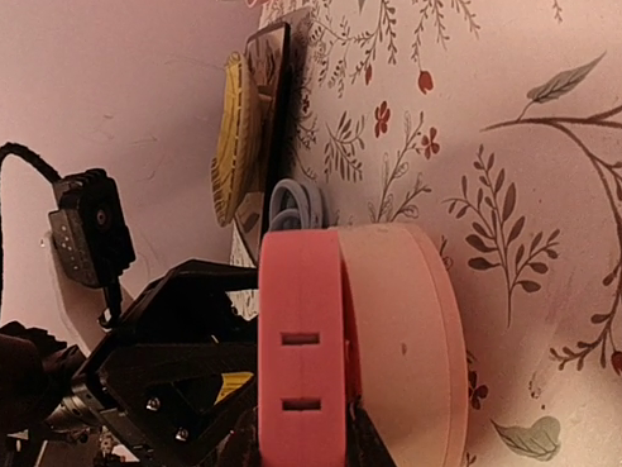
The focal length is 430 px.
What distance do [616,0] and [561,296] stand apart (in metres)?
0.077

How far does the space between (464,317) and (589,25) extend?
0.099 m

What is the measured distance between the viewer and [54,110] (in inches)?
21.18

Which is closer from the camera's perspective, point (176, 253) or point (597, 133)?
point (597, 133)

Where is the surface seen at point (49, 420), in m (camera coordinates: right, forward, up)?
(-0.169, 0.229, -0.126)

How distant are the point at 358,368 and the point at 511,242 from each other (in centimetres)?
6.0

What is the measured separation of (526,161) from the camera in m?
0.114

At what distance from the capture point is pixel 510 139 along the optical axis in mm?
120

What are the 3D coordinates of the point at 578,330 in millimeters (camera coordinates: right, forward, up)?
(68, 94, -26)

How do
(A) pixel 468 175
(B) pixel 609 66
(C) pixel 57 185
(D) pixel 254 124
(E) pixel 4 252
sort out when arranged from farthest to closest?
(E) pixel 4 252 → (D) pixel 254 124 → (C) pixel 57 185 → (A) pixel 468 175 → (B) pixel 609 66

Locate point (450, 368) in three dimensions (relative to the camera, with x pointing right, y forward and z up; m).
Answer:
(0.037, 0.106, -0.036)

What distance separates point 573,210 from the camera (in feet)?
0.319

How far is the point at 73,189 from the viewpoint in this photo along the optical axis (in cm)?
17.7

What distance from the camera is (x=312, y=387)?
81 millimetres

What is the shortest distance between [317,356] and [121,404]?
131 millimetres

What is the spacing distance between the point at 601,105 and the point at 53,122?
65.6 centimetres

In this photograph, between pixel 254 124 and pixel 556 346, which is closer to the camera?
pixel 556 346

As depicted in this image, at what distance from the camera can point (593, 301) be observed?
0.090 meters

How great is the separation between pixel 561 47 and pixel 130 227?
657 mm

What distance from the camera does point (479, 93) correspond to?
0.435 feet

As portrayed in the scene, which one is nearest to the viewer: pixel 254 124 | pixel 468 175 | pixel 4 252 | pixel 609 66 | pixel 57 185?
pixel 609 66

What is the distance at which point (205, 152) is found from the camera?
2.083ft
